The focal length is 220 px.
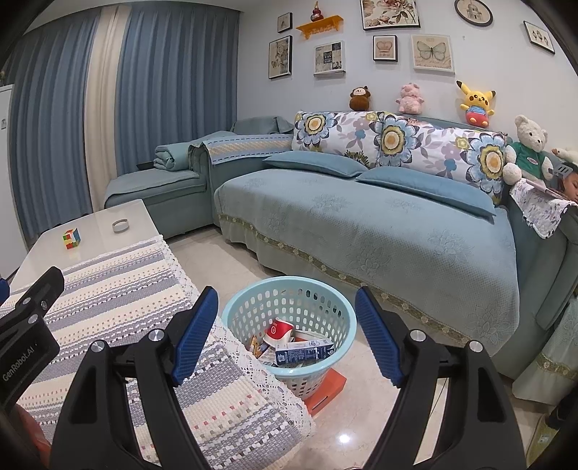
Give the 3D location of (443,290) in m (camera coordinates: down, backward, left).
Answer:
(0.155, -0.505, -0.437)

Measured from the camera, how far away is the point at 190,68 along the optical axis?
179.0cm

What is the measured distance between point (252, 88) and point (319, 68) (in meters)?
0.97

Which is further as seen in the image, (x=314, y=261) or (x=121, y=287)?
(x=314, y=261)

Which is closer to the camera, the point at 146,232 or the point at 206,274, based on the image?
the point at 146,232

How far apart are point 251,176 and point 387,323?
1.22 m

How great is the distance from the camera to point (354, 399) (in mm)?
511

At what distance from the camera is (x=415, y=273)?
56.8cm

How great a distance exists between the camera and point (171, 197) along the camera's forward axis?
1.28m

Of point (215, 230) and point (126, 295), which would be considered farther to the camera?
point (215, 230)

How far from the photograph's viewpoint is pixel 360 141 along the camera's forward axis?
116.8 centimetres

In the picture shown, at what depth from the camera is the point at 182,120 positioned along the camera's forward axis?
6.592 ft

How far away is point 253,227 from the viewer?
1109mm

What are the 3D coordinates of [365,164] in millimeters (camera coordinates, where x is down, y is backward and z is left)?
(-406, -1186, -442)

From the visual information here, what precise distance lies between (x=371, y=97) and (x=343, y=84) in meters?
0.27

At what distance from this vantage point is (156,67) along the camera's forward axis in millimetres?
1537

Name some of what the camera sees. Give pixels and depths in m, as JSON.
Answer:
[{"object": "carton", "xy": [303, 351], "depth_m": 0.443}, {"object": "blue basket", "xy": [252, 302], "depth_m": 0.516}]

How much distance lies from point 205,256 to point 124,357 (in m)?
1.28
